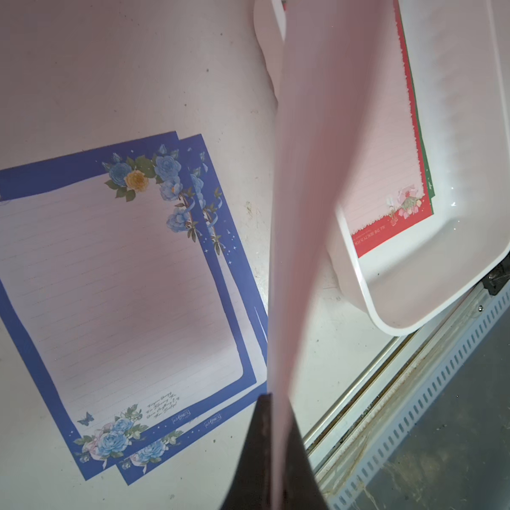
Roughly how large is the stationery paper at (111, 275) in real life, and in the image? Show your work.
Physical span ≈ 26.0 cm
Opposite edges: (66, 156), (175, 443)
Apparent span = sqrt((175 - 66)^2 + (443 - 156)^2) = 307 px
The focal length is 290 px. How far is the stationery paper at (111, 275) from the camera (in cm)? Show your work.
Depth = focal length * physical span / apparent span = 290 * 26.0 / 307 = 24.6 cm
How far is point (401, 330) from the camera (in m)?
0.281
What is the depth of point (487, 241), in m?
0.350
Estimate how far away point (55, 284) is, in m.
0.227
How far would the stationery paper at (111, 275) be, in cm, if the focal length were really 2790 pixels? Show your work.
Depth = focal length * physical span / apparent span = 2790 * 26.0 / 307 = 236.3 cm
